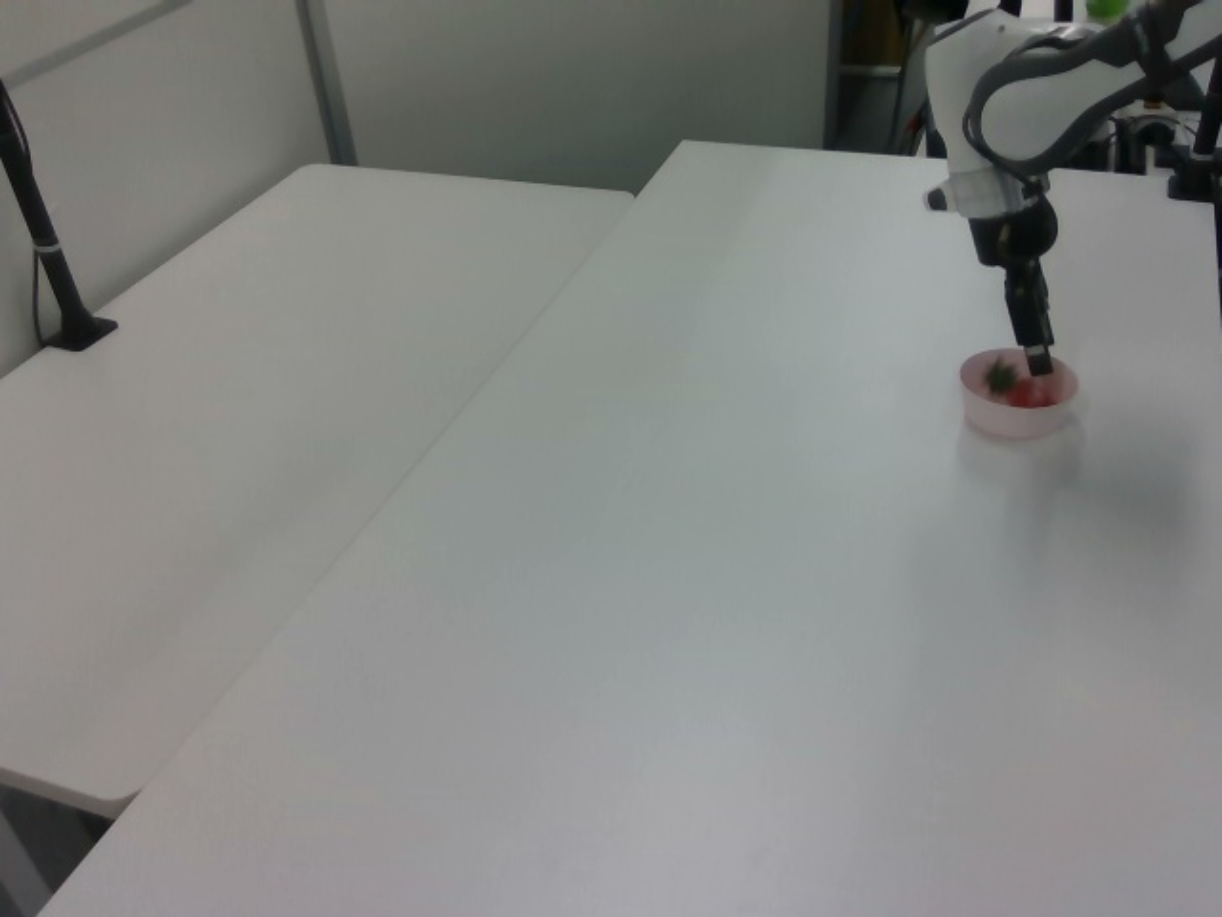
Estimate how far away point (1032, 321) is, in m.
1.133
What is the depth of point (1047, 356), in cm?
117.1
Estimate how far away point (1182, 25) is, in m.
0.886
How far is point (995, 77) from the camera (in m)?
0.983
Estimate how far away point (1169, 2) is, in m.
0.886
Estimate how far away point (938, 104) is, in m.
1.104
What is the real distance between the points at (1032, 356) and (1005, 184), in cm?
17.7
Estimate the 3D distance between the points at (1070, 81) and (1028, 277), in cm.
24.0
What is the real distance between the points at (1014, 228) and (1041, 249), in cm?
3.6
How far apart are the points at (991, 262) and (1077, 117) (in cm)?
22.0
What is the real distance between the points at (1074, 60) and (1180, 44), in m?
0.078
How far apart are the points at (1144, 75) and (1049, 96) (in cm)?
7.2
